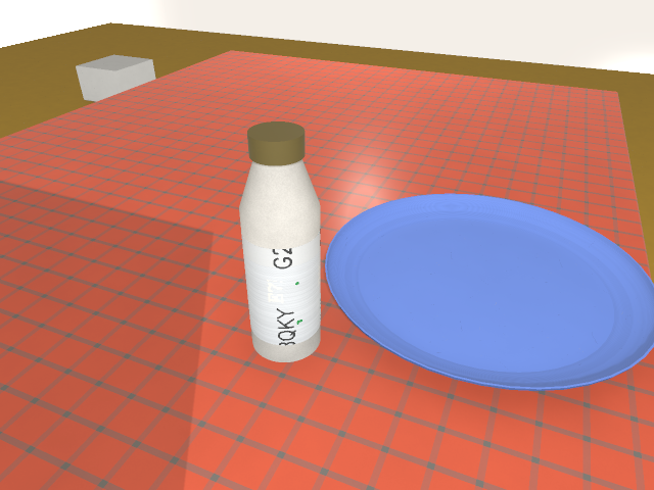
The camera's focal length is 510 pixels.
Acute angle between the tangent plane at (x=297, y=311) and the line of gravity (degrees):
0
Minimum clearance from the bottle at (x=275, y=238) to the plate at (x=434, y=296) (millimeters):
14
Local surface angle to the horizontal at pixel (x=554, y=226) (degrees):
28
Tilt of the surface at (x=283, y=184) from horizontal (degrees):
71
